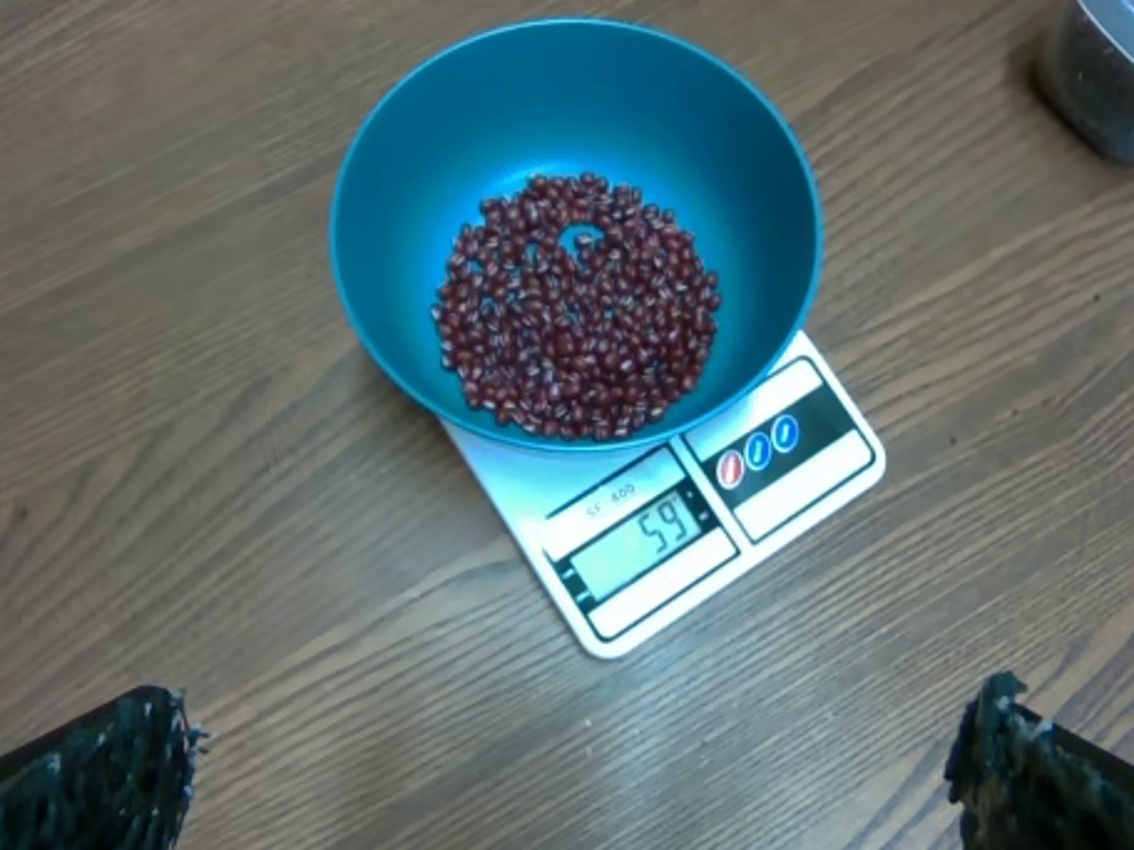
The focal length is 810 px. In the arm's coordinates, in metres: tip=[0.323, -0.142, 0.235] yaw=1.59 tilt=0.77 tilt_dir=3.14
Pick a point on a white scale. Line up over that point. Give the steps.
White scale: at (642, 523)
Where the gripper would land: (566, 721)
Error right in the image: about 0.030 m
Error up in the image: about 0.077 m
Image right, in the arm's axes = (cos(yaw), sin(yaw)) = (cos(1.59), sin(1.59)) = (-0.019, 1.000)
Image up, in the arm's axes = (-sin(yaw), cos(yaw)) = (-1.000, -0.019)
Move = error right * image right + error up * image up = 0.030 * (-0.019, 1.000) + 0.077 * (-1.000, -0.019) = (-0.078, 0.029) m
New position = tip + move = (0.323, -0.142) + (-0.078, 0.029) = (0.245, -0.113) m
Length of the move = sqrt((-0.078)^2 + 0.029^2) = 0.083 m
Already lined up (within 0.02 m)? 0.083 >= 0.02, so no
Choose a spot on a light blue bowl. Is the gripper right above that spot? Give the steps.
Light blue bowl: at (565, 95)
Where the gripper would land: (566, 721)
Error right in the image: about -0.003 m
Error up in the image: about 0.239 m
Image right, in the arm's axes = (cos(yaw), sin(yaw)) = (cos(1.59), sin(1.59)) = (-0.019, 1.000)
Image up, in the arm's axes = (-sin(yaw), cos(yaw)) = (-1.000, -0.019)
Move = error right * image right + error up * image up = -0.003 * (-0.019, 1.000) + 0.239 * (-1.000, -0.019) = (-0.239, -0.008) m
New position = tip + move = (0.323, -0.142) + (-0.239, -0.008) = (0.084, -0.150) m
Length of the move = sqrt((-0.239)^2 + (-0.008)^2) = 0.239 m
Lined up (within 0.02 m)? 0.239 >= 0.02, so no
